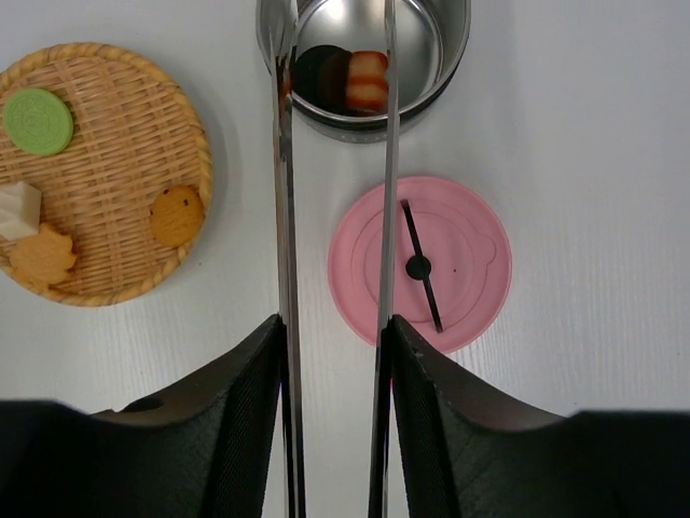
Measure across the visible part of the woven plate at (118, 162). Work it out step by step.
Real size ≈ 17.4 cm
Edge pixels: (106, 44), (106, 304)
Size in the image = 304 - 44 = 260 px
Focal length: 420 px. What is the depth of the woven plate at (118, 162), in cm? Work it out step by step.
Depth = focal length × real size / size in the image = 420 × 17.4 / 260 = 28.1 cm
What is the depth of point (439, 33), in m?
0.277
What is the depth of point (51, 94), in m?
0.282
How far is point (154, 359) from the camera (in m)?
0.312
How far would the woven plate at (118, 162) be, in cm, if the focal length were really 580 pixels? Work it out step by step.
Depth = focal length × real size / size in the image = 580 × 17.4 / 260 = 38.8 cm
